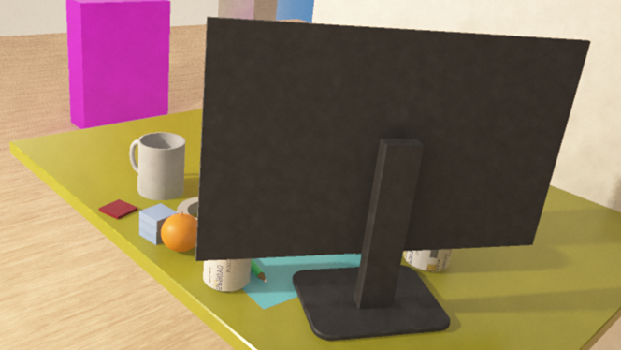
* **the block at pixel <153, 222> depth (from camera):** 103.1 cm
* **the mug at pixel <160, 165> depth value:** 116.3 cm
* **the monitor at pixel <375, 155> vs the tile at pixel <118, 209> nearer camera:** the monitor
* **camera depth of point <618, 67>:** 132.3 cm
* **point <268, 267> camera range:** 102.2 cm
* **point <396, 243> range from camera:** 89.2 cm
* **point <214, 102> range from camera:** 75.5 cm
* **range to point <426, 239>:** 93.7 cm
